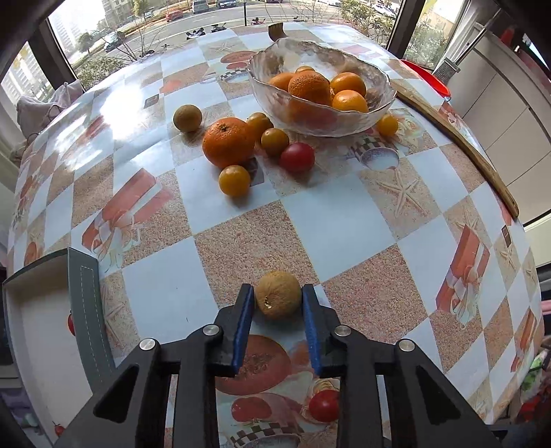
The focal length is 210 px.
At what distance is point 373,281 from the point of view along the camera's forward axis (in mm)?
132

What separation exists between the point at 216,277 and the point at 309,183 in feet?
0.31

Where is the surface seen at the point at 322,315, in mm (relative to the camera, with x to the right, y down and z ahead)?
(20, 37, 92)

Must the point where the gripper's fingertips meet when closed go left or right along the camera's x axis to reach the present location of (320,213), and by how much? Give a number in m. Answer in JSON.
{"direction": "right", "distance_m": 0.030}

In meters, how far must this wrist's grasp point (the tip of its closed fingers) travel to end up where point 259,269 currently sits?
0.02

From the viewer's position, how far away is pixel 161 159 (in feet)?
0.52

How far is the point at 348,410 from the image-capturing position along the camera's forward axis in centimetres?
4.1

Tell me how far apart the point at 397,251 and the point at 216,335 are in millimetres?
132

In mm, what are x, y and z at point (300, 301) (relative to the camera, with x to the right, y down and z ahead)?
(12, 36, 114)

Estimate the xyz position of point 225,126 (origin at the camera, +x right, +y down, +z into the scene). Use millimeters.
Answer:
(-36, -75, 129)

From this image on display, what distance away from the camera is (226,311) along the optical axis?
95 millimetres

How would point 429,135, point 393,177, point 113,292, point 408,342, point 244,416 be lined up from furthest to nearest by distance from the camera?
point 429,135 → point 393,177 → point 113,292 → point 244,416 → point 408,342

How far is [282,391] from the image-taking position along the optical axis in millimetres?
109

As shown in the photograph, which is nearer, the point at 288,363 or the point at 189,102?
the point at 288,363

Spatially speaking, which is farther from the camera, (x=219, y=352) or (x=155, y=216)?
(x=155, y=216)

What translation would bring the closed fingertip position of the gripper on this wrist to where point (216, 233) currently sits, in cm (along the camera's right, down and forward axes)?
(-4.1, -3.6, 0.9)

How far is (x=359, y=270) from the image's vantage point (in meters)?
0.13

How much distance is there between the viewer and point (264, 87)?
120mm

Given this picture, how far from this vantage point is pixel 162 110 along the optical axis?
179 mm

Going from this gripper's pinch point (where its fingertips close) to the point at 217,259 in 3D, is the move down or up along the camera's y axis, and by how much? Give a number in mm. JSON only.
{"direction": "up", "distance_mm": 19}

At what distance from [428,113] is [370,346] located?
0.27 metres

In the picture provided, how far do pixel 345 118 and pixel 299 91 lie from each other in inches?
1.42

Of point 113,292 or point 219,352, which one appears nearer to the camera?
point 219,352

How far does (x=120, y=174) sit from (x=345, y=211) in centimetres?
20.2

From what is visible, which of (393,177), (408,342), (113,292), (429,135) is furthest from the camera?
(429,135)

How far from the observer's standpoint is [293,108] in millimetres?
126

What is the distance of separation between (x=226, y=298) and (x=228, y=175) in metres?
0.08
